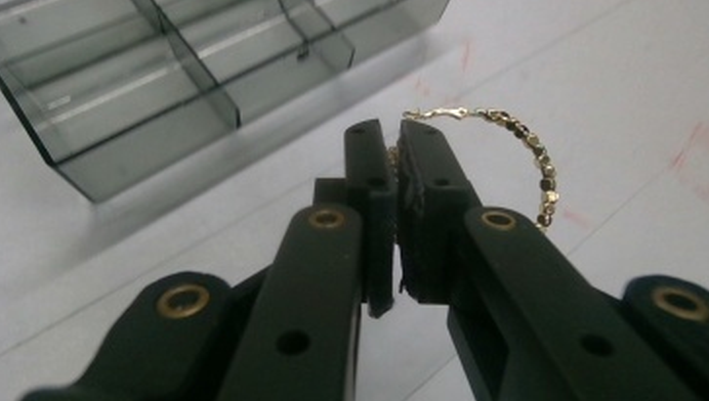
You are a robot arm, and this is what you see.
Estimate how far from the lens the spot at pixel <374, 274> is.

3.6 inches.

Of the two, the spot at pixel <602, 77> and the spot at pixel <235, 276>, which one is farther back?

The spot at pixel <602, 77>.

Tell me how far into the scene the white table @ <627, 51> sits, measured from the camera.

9.8 inches.

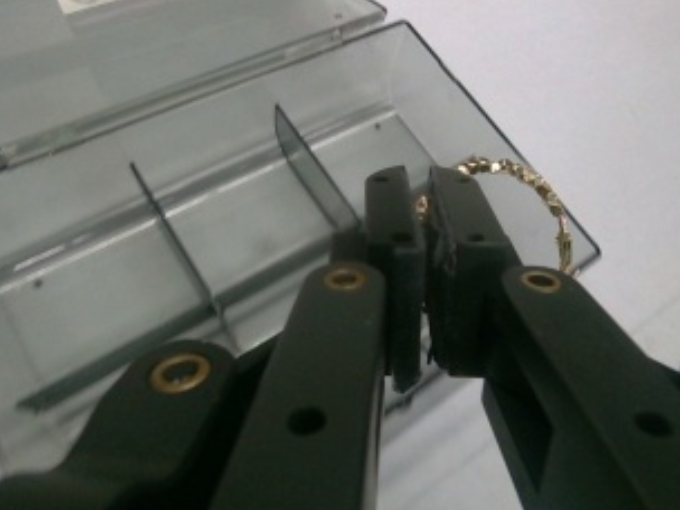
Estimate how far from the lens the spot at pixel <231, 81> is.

6.9 inches.

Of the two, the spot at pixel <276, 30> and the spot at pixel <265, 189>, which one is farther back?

The spot at pixel <276, 30>.

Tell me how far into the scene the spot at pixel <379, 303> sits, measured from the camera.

3.0 inches.

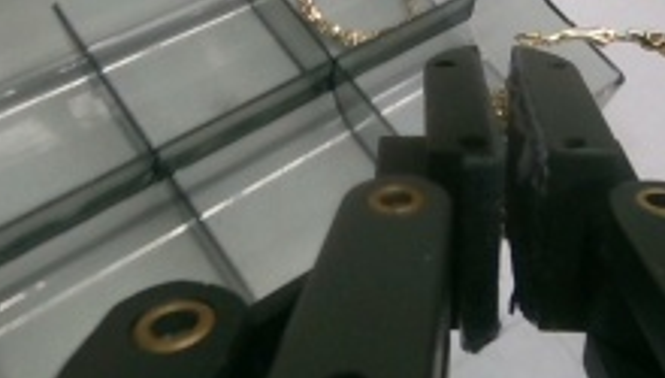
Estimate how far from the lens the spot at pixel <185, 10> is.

9.3 inches.

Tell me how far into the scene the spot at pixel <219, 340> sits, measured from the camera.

2.6 inches.

